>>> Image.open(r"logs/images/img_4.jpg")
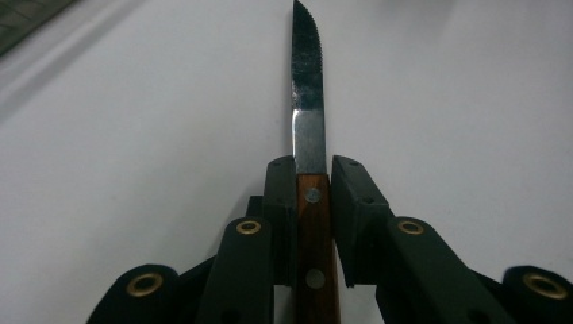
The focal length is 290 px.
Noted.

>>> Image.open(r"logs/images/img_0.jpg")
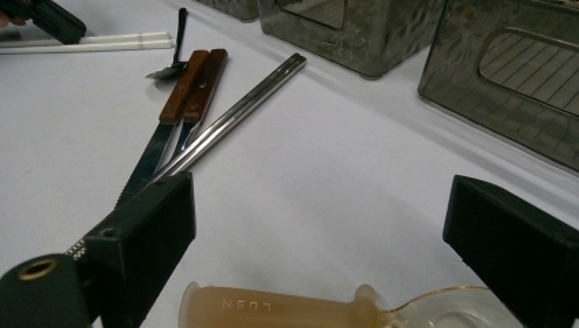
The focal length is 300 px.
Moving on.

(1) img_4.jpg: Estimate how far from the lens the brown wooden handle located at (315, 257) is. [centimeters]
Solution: 8.4 centimeters
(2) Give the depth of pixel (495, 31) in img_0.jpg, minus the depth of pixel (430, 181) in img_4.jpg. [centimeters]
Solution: 4.1 centimeters
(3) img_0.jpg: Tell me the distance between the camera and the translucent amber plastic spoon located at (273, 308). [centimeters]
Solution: 11.6 centimeters
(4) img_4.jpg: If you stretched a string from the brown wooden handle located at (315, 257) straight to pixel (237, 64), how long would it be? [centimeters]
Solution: 10.4 centimeters
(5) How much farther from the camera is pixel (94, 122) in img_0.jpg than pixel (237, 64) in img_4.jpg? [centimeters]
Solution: 8.7 centimeters
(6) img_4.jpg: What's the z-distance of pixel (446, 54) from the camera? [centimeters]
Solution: 15.2 centimeters
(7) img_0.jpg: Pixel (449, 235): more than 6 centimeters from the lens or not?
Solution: yes
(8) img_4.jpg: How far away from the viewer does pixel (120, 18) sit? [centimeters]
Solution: 16.0 centimeters
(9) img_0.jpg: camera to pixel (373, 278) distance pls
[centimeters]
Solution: 13.6 centimeters
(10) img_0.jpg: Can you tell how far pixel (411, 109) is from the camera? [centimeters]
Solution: 21.4 centimeters
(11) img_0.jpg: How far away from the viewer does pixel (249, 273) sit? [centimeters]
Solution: 14.2 centimeters
